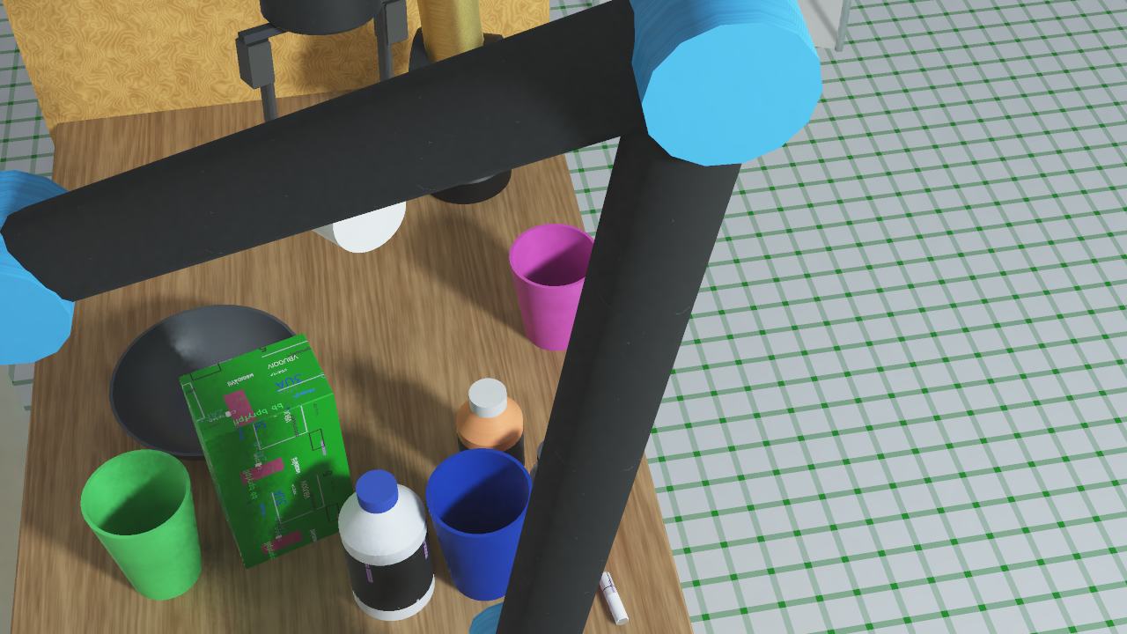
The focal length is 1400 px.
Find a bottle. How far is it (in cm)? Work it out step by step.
Position in the image: (386, 548)
Edges: (343, 551), (428, 538)
Size in the image = √((428 - 343)² + (551 - 538)²) = 86 px
Physical size ≈ 6.4 cm
Distance from the camera = focal length × physical size / size in the image = 1400 × 6.4 / 86 = 104.2 cm
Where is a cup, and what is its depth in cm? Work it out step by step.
Position in the image: (549, 266)
Edges: (528, 338), (557, 223)
Size in the image = √((557 - 528)² + (338 - 223)²) = 119 px
Physical size ≈ 10.7 cm
Distance from the camera = focal length × physical size / size in the image = 1400 × 10.7 / 119 = 125.9 cm
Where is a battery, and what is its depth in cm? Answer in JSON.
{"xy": [613, 599], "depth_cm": 110.2}
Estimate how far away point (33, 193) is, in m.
0.70
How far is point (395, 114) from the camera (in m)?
0.57
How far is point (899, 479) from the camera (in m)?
2.23
